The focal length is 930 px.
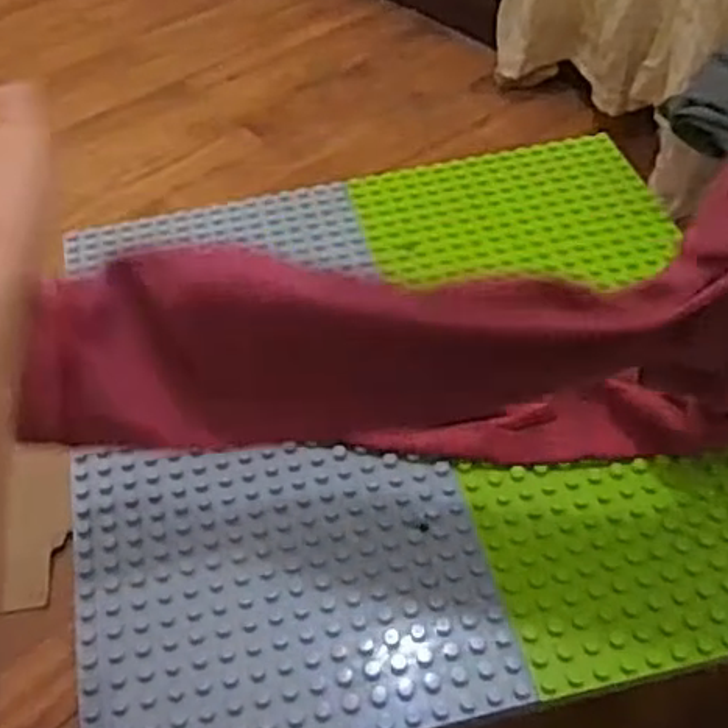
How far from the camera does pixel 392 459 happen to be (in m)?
0.639

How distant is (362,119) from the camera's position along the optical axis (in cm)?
152.6

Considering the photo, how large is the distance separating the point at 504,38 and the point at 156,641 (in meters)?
1.160

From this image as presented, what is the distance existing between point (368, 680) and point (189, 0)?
1.499m

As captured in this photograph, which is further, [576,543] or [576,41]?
[576,41]

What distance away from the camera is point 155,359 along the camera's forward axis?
21.82 inches

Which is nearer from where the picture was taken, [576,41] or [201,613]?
[201,613]

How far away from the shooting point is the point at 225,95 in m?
1.557

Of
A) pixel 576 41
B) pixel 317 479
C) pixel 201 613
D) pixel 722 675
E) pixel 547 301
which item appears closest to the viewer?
pixel 547 301

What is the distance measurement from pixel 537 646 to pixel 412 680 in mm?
76

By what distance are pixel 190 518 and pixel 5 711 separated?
35.8 cm

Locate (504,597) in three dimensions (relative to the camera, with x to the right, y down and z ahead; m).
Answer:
(0.085, 0.142, 0.560)

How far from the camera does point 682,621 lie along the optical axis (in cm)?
54.6

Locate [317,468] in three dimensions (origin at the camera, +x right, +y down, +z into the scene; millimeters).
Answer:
(-32, 72, 639)

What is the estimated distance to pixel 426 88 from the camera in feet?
5.166

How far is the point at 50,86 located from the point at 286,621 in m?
1.256

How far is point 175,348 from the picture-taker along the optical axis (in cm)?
55.4

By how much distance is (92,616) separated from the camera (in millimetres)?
563

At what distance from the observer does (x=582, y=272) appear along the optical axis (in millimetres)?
755

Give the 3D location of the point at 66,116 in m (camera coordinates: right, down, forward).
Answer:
(-0.477, -0.395, 1.509)

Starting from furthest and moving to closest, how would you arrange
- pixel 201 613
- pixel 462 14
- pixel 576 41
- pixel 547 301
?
1. pixel 462 14
2. pixel 576 41
3. pixel 201 613
4. pixel 547 301

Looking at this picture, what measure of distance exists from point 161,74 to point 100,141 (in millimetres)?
197

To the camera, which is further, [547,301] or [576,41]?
[576,41]
